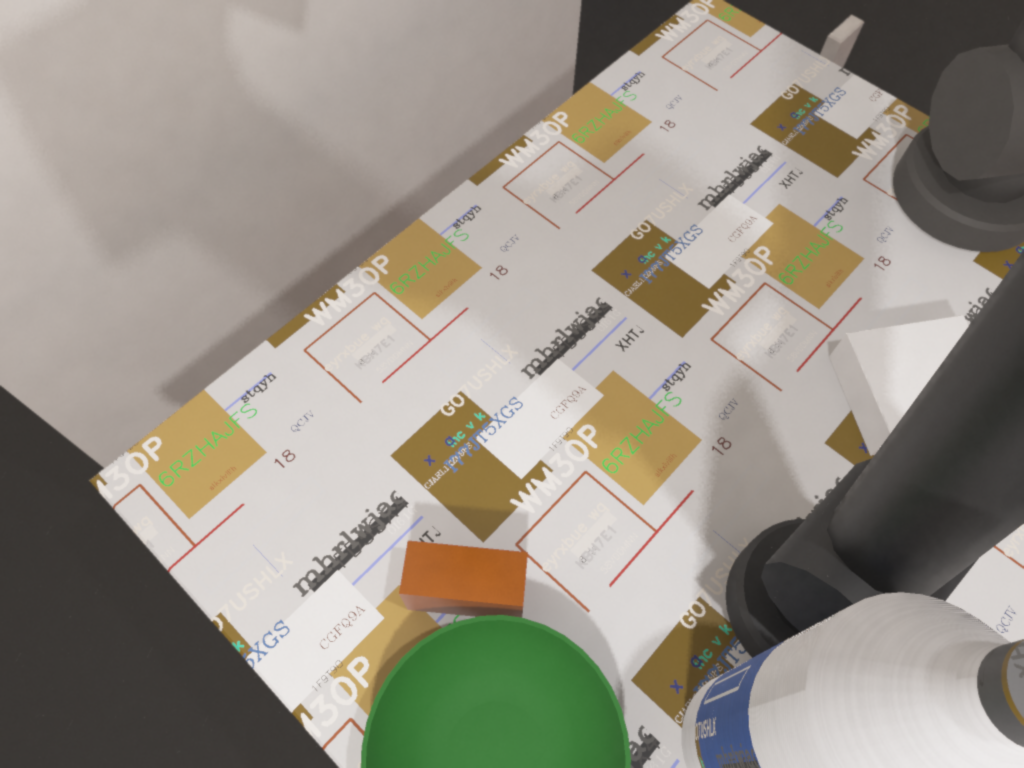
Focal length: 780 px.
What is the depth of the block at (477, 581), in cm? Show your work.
Real size ≈ 7.7 cm
Edges: (402, 574), (524, 586)
Apparent size = √((524 − 402)² + (586 − 574)²) = 123 px
Depth = focal length × real size ÷ apparent size = 780 × 7.7 ÷ 123 = 48.8 cm
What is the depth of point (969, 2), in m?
2.216
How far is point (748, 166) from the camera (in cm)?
71.3
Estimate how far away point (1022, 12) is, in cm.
219.8
